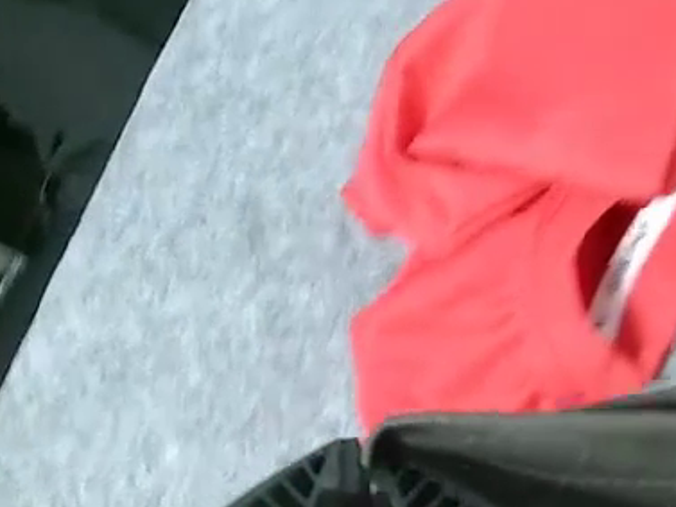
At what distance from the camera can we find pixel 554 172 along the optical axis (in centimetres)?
21.6

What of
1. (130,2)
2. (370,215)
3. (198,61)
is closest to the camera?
(370,215)

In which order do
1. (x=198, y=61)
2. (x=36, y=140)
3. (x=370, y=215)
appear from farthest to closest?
(x=36, y=140) → (x=198, y=61) → (x=370, y=215)

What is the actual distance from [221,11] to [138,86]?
34.1 centimetres

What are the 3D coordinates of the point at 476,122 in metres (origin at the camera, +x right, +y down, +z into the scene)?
(0.041, -0.038, 0.240)

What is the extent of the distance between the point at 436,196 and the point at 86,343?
0.624 feet

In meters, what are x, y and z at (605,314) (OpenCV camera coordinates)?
(0.080, 0.018, 0.237)

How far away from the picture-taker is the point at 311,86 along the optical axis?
1.121ft

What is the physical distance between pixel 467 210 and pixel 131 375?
6.80 inches

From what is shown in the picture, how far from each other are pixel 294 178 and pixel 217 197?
3.9 centimetres

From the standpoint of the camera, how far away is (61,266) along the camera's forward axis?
390 millimetres

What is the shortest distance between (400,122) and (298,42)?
113 mm

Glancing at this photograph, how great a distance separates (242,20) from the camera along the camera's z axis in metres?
0.38

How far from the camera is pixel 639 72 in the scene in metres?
0.21

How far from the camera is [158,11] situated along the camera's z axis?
0.62 m

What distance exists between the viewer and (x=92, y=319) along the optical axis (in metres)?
0.37

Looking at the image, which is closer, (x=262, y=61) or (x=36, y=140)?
(x=262, y=61)

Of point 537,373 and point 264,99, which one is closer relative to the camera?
point 537,373

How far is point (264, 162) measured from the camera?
342 millimetres

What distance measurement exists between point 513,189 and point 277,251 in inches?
4.58

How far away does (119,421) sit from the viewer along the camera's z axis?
0.34 metres

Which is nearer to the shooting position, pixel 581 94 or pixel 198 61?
pixel 581 94

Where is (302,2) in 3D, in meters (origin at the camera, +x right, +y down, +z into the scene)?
(-0.015, -0.107, 0.361)
